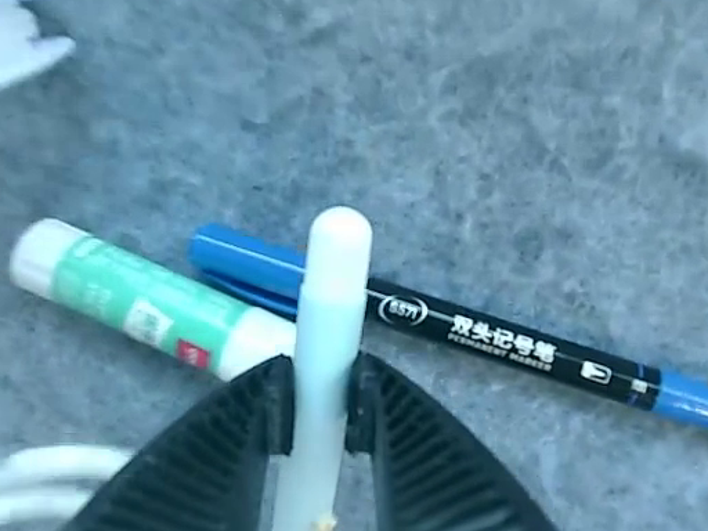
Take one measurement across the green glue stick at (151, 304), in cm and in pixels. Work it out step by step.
Real span ≈ 1.9 cm
Opposite edges: (136, 339), (167, 269)
Span in the image = √((167 - 136)² + (339 - 269)²) = 77 px
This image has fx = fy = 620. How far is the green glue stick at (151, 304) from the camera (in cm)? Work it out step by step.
Distance = focal length · real span / span in the image = 620 · 1.9 / 77 = 15.3 cm
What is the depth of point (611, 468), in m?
0.15
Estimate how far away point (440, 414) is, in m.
0.11
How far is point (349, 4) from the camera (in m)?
0.15
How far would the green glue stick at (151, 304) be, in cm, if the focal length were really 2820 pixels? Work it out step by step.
Distance = focal length · real span / span in the image = 2820 · 1.9 / 77 = 69.6 cm
